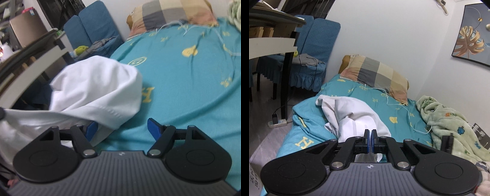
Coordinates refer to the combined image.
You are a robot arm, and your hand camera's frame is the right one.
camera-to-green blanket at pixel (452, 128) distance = 19.8 in
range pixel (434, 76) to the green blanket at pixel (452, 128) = 39.7 in
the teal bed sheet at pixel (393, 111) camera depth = 29.9 in
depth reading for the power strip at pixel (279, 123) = 26.6 in
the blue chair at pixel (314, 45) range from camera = 41.1 in
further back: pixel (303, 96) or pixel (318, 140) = pixel (303, 96)
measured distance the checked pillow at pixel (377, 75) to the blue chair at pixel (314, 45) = 32.1 in
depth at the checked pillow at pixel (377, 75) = 42.7 in
